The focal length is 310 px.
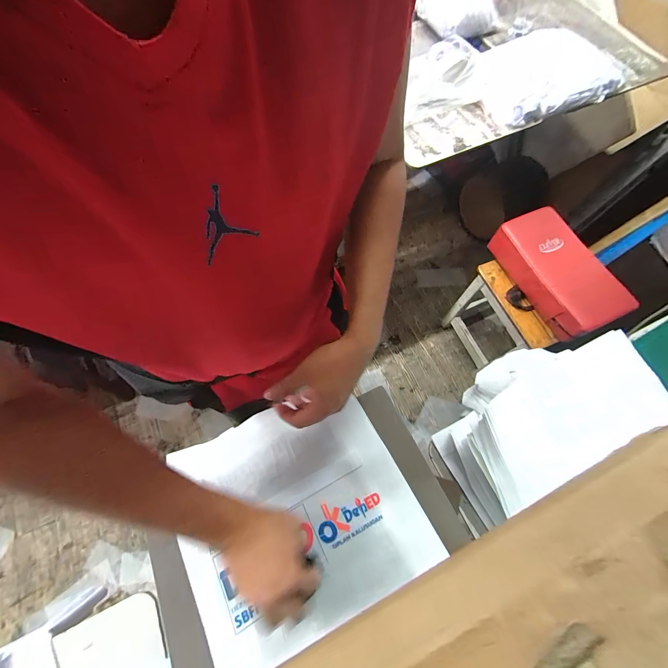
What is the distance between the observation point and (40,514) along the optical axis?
47.53 inches

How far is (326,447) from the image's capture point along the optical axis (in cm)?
44.0

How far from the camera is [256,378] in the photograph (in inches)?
20.52

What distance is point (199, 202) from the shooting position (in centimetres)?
19.3

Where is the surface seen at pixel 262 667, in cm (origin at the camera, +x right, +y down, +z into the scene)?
(-8.0, 37.3, 34.1)

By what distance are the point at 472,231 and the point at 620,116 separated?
24.58 inches

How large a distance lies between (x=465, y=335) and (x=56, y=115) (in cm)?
136.3

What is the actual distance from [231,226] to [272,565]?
33.2 centimetres

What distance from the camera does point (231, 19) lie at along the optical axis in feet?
0.454

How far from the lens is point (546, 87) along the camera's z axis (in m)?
0.778

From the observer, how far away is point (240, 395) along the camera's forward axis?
22.05 inches

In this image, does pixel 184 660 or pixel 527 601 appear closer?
pixel 527 601

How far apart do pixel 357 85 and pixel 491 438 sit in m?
0.473

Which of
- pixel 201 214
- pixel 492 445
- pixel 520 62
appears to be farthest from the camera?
pixel 520 62

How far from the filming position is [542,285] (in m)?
0.907

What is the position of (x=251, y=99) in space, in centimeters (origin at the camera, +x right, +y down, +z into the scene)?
(-4.4, -12.5, 16.3)

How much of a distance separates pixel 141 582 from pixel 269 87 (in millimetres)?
1560

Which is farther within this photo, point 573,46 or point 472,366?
point 472,366

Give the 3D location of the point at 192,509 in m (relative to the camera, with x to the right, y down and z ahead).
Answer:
(-0.141, 0.174, 0.302)

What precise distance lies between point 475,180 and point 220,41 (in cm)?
171.9

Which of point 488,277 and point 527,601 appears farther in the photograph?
point 488,277

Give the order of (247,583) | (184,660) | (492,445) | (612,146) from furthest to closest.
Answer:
(612,146) > (492,445) > (184,660) > (247,583)

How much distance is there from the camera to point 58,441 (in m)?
0.257
